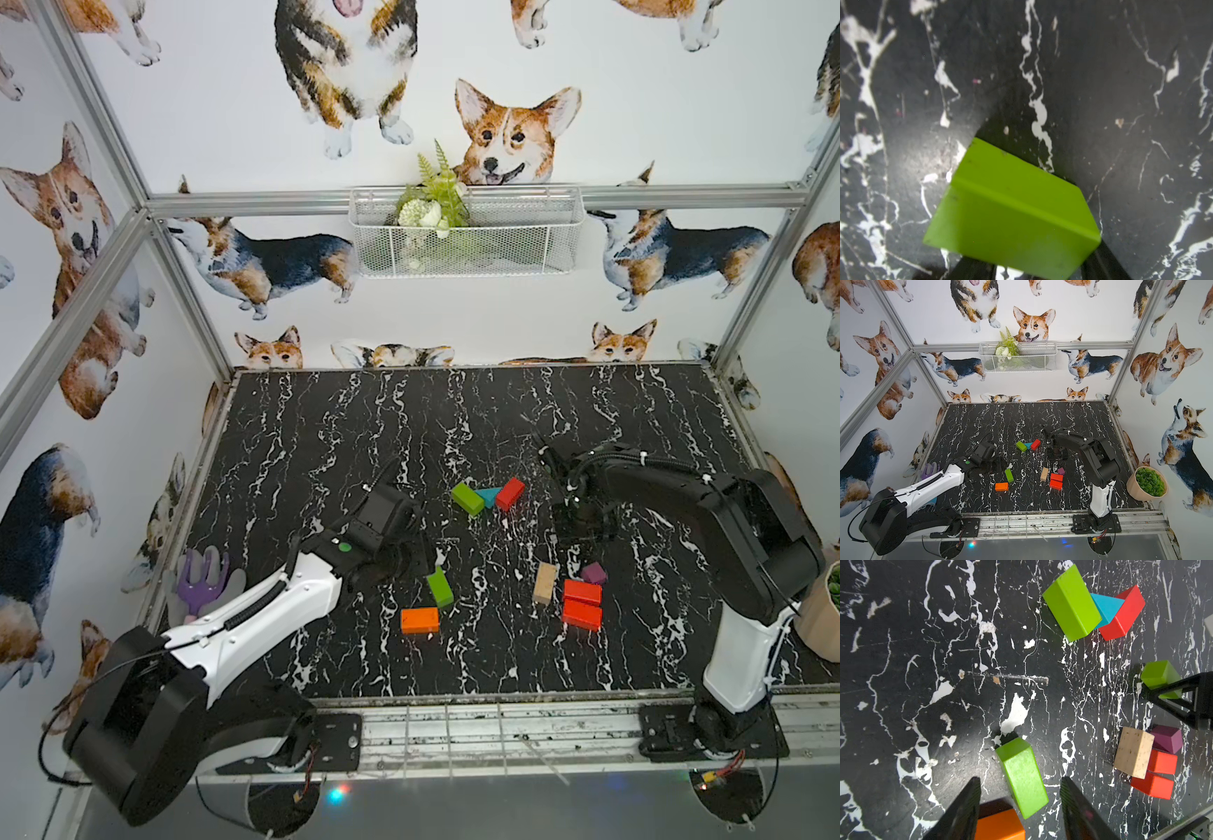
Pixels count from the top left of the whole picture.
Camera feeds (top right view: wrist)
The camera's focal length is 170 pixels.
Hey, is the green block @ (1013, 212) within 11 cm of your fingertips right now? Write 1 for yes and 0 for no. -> 1
